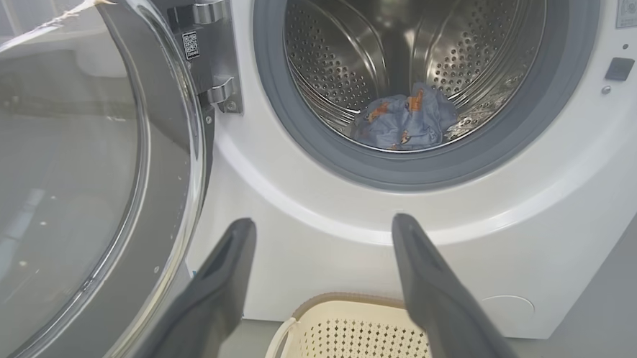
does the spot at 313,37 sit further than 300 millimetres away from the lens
yes
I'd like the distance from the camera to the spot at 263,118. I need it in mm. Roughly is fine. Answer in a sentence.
Along the camera's viewing axis, the spot at 263,118 is 388 millimetres out.
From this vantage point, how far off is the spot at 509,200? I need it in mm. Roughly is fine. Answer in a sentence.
The z-distance from the camera to the spot at 509,200 is 411 millimetres.
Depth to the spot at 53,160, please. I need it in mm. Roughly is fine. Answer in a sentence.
The spot at 53,160 has a depth from the camera of 216 millimetres.
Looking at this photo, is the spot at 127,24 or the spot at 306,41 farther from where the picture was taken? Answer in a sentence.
Depth comparison of the spot at 127,24 and the spot at 306,41: the farther is the spot at 306,41.
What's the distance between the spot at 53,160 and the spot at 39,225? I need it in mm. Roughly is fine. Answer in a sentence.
A string stretched from the spot at 53,160 to the spot at 39,225 would measure 44 millimetres.
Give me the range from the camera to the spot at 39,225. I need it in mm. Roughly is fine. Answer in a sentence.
From the lens, the spot at 39,225 is about 225 millimetres away.
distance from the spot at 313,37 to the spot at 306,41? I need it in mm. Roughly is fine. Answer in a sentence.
Measured point to point, the spot at 313,37 and the spot at 306,41 are 15 millimetres apart.
